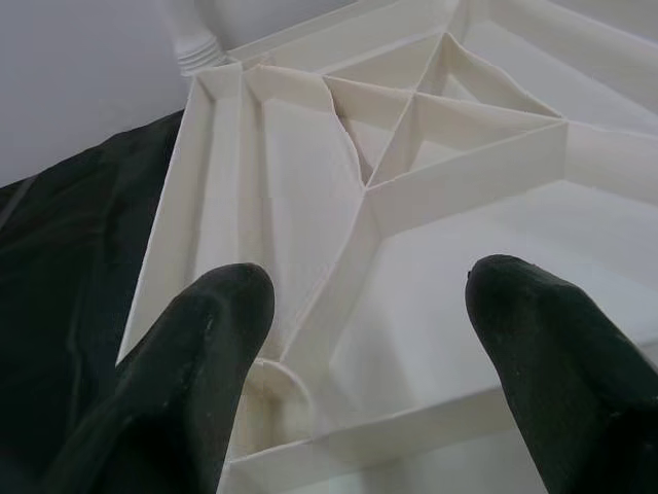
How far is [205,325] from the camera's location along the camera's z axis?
6.6cm

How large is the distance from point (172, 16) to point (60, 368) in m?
0.336

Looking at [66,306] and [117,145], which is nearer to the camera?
[66,306]

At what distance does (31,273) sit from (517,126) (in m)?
0.358

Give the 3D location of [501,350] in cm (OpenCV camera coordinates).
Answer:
(3.6, 2.2, 8.9)

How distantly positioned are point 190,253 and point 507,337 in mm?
181

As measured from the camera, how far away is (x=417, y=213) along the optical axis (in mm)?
199

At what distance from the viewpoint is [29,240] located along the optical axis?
0.373 metres

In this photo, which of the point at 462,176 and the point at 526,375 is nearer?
the point at 526,375

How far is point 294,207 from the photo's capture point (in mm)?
229

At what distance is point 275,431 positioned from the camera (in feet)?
0.457

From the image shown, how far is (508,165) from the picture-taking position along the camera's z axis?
0.193 m

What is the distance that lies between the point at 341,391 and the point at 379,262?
2.58 inches

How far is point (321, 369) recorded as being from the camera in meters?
0.155

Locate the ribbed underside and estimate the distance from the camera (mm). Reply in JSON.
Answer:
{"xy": [411, 175], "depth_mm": 191}

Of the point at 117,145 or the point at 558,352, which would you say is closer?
the point at 558,352

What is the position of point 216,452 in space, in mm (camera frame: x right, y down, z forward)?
(-20, 35, 69)

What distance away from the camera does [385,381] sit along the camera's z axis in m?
0.146
